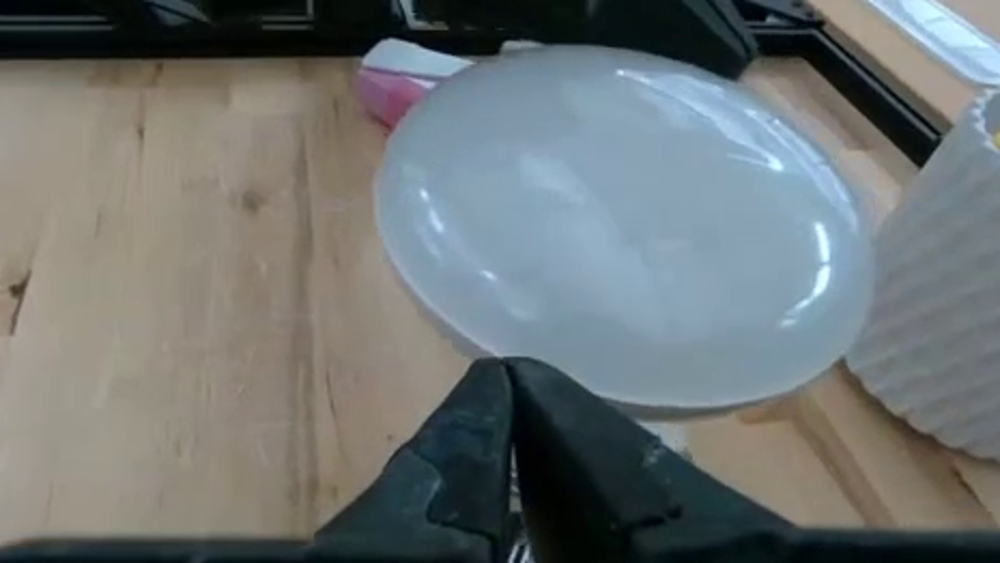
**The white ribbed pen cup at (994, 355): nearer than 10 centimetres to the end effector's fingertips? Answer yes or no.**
no

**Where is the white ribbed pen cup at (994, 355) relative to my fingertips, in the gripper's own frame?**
19.0 centimetres to the right, 6.1 centimetres down, 13.4 centimetres forward

